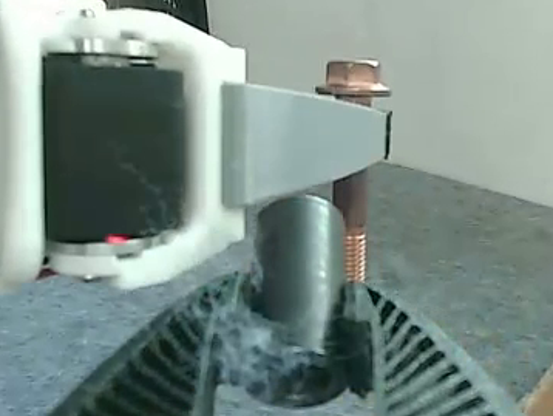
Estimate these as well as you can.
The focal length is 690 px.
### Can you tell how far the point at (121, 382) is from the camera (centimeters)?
9.5 centimeters

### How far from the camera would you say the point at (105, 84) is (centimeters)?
11.1 centimeters

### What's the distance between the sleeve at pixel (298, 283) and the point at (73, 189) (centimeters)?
3.9 centimeters

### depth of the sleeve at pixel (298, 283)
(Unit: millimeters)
114 millimeters

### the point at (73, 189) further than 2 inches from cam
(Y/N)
Y

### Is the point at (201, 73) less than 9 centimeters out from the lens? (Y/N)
N

